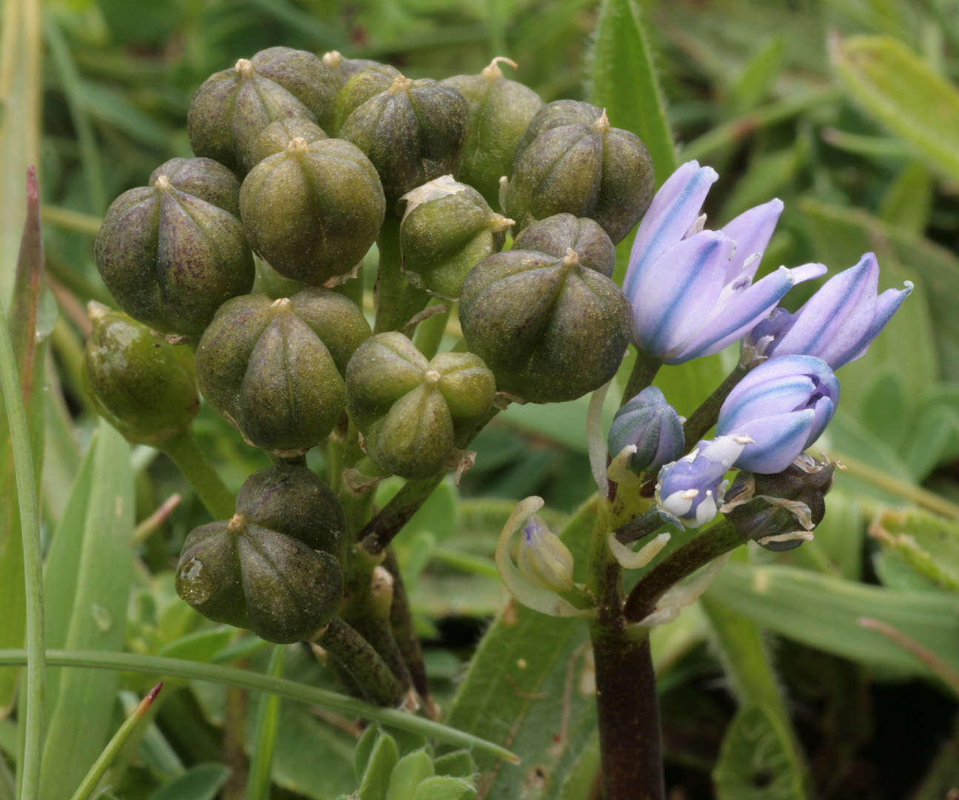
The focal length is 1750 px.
The Euclidean distance from the broad green leaf at (95, 618) to the green plant stem at (621, 685) measures 25 mm.
The range from the camera to the green plant stem at (621, 685) is 72 mm.
The depth of the green seed capsule at (281, 366) is 62 mm.
In camera coordinates, the blue flower at (700, 272) has a depth of 66 mm.
Looking through the camera, the flower cluster at (727, 311) is about 66 mm away.
Measured from the camera, the broad green leaf at (95, 618) is 80 mm away.
As far as I can tell, the spot at pixel (573, 252) is 62 mm from the camera.
